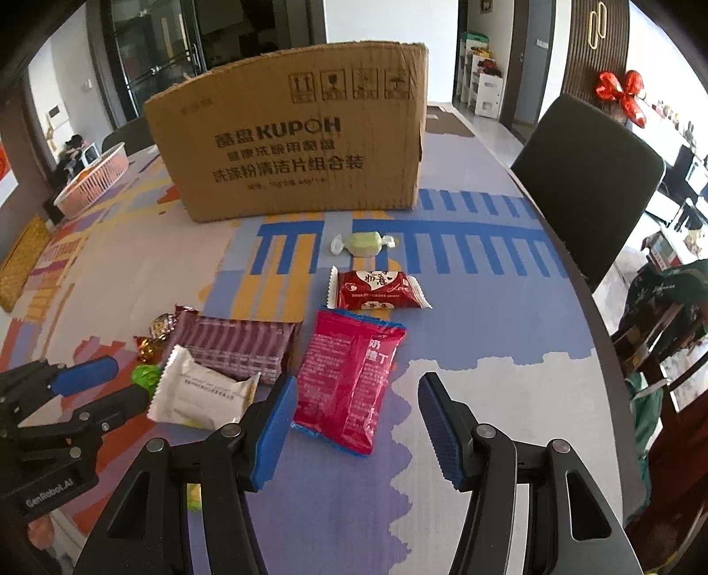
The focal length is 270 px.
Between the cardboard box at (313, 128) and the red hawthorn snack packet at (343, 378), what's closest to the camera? The red hawthorn snack packet
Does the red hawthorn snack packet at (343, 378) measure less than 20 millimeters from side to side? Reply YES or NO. NO
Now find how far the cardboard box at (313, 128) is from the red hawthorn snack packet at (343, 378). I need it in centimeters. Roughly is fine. 17 centimeters
